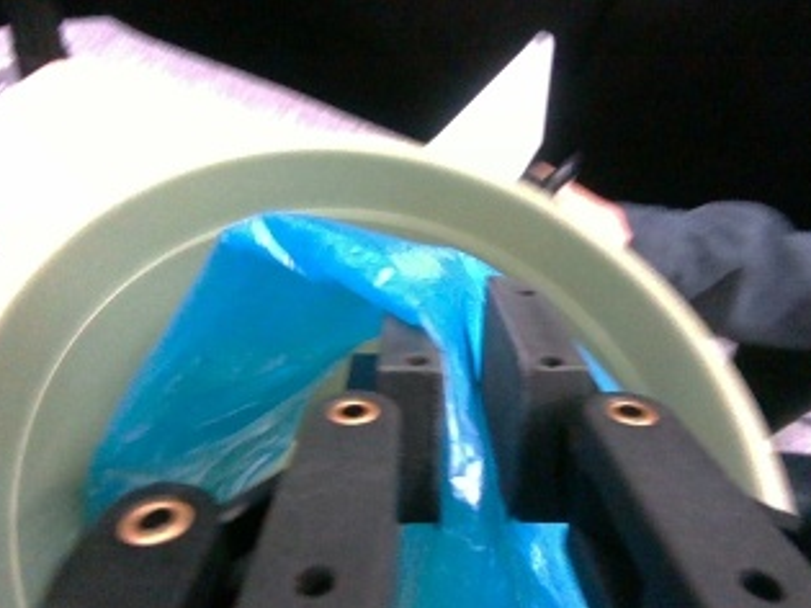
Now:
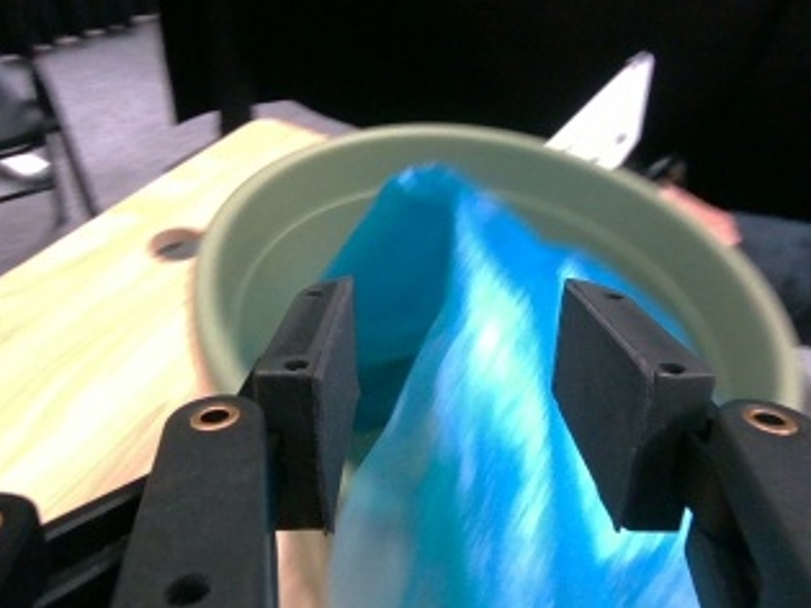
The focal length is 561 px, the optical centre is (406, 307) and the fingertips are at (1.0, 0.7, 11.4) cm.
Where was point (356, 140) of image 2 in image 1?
[198, 168]
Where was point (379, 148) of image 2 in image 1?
[226, 173]
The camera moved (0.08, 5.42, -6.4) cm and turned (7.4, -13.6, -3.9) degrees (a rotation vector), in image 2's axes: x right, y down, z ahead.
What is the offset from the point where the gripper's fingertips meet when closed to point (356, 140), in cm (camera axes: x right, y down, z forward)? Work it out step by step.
In image 1: (198, 168)
Lens distortion: small
With the camera's turn undone = (198, 168) rotated by (-7.4, 13.6, 3.9) degrees = (349, 240)
Disparity in y = 240 − 140 = 100 px
Pixels from centre = 240 − 307 = -67 px
Depth = (focal length × move down − pixels from centre × move ahead) / disparity = (561 × 5.42 − (-67) × (-6.4)) / 100 = (3040.62 − 428.8) / 100 = 2611.82 / 100 = 26.1 cm
Right of the camera = (x − centre x) × depth / focal length = (356 − 406) × 26.1 / 561 = -2.3 cm
Down from the camera = (y − centre y) × depth / focal length = (140 − 307) × 26.1 / 561 = -7.8 cm
From the fingertips = (right, down, depth) − fingertips = (-2.3, -7.8, 26.1) − (1.0, 0.7, 11.4) = (-3.3, -8.5, 14.7) cm
Between the fingers? no
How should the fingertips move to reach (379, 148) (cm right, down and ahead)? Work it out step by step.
In image 1: (226, 173)
Lens distortion: small
With the camera's turn undone = (226, 173) rotated by (-7.4, 13.6, 3.9) degrees = (374, 245)
Disparity in y = 245 − 148 = 97 px
Pixels from centre = 245 − 307 = -62 px
Depth = (focal length × move down − pixels from centre × move ahead) / disparity = (561 × 5.42 − (-62) × (-6.4)) / 97 = (3040.62 − 396.8) / 97 = 2643.82 / 97 = 27.3 cm
Right of the camera = (x − centre x) × depth / focal length = (379 − 406) × 27.3 / 561 = -1.3 cm
Down from the camera = (y − centre y) × depth / focal length = (148 − 307) × 27.3 / 561 = -7.7 cm
From the fingertips = (right, down, depth) − fingertips = (-1.3, -7.7, 27.3) − (1.0, 0.7, 11.4) = (-2.3, -8.4, 15.9) cm
Between the fingers? no
